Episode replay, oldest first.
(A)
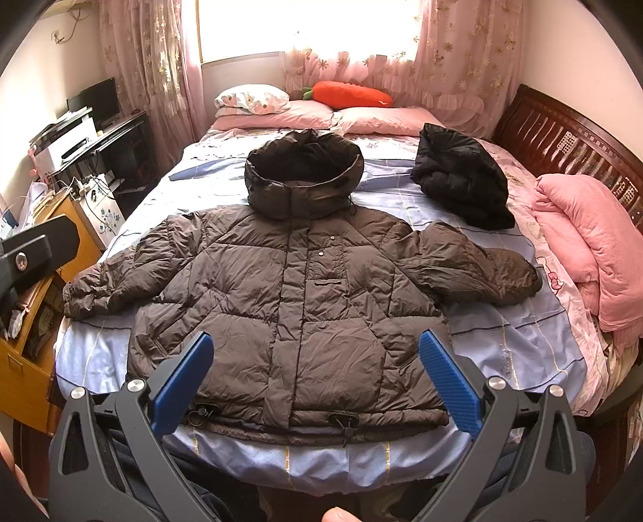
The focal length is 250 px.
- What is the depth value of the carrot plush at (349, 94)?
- Around 55.2 inches
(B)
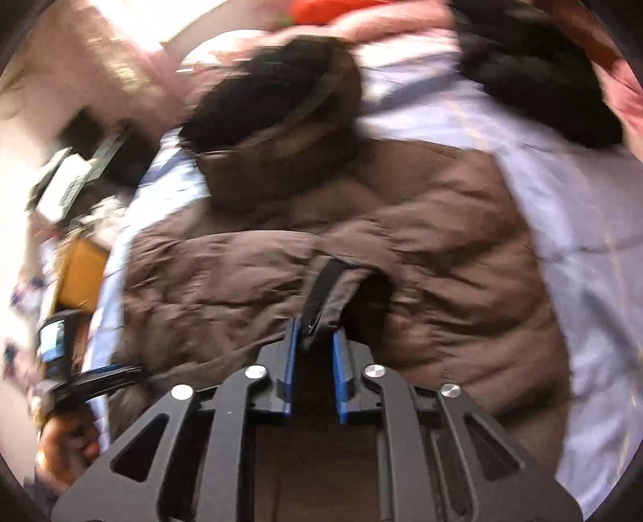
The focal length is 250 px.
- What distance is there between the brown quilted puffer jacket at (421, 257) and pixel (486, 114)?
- Around 14.5 inches
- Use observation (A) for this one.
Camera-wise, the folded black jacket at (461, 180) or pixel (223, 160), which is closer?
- The folded black jacket at (461, 180)
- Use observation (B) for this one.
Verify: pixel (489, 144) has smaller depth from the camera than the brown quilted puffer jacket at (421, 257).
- No
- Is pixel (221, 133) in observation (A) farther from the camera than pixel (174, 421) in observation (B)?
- Yes
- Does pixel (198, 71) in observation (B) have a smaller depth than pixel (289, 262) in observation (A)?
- No
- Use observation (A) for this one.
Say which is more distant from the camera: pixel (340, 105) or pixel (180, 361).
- Pixel (340, 105)
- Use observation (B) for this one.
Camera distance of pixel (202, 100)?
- Around 13.9 inches
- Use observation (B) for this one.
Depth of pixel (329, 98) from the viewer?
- Around 11.6 inches
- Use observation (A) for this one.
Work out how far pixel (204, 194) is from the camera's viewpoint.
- Around 32.3 inches
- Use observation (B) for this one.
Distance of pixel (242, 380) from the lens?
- Around 2.9 inches
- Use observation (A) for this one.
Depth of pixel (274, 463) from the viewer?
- Around 11.8 inches
